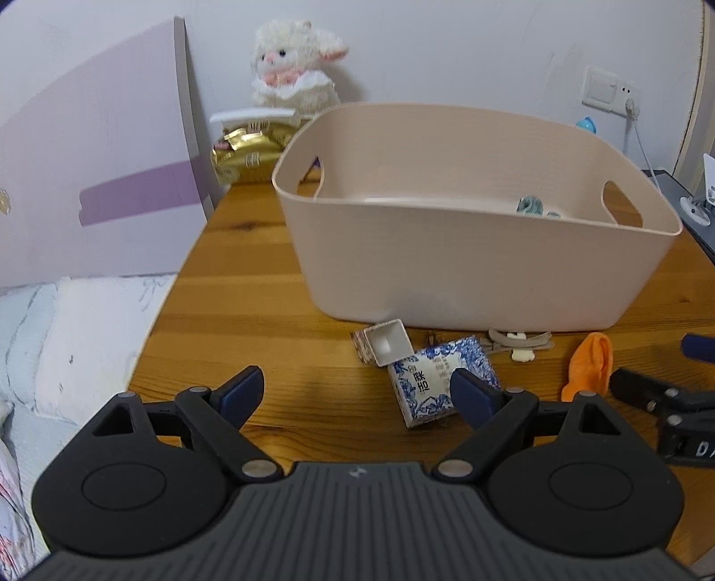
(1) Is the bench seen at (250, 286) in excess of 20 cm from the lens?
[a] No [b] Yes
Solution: [b]
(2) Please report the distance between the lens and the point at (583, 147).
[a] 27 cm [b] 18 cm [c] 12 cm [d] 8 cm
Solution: [a]
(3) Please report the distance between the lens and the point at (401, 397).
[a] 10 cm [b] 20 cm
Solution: [b]
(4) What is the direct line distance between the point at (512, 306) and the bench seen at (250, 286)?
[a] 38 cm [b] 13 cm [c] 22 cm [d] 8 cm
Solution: [c]
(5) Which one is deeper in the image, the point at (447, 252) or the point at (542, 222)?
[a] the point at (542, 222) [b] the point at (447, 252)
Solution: [b]
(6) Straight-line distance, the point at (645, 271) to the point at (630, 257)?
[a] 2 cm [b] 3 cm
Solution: [b]
